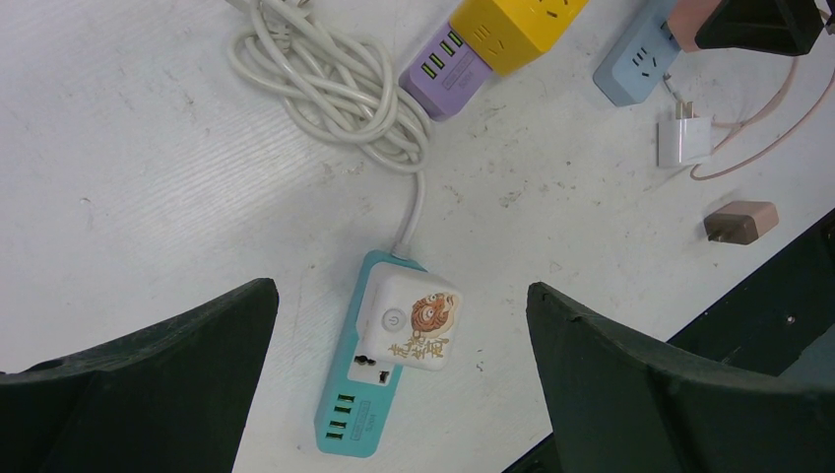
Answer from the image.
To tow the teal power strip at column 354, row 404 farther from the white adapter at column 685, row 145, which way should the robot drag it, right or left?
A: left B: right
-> A: left
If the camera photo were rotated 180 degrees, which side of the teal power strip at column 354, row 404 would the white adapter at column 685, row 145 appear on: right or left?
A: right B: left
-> B: left
